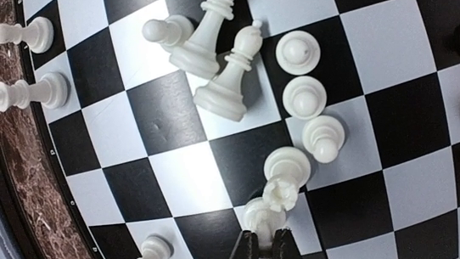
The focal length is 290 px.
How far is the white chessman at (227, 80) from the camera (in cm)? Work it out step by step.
Physical span ~ 3.2 cm
Edges: (216, 114), (245, 27)
Span in pixels = sqrt((245 - 216)**2 + (114 - 27)**2) = 92 px
Distance from the camera = focal length * physical span / span in pixels = 290 * 3.2 / 92 = 10.1 cm
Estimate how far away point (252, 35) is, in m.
0.102
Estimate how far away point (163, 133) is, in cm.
12.0
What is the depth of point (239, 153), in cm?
11.6
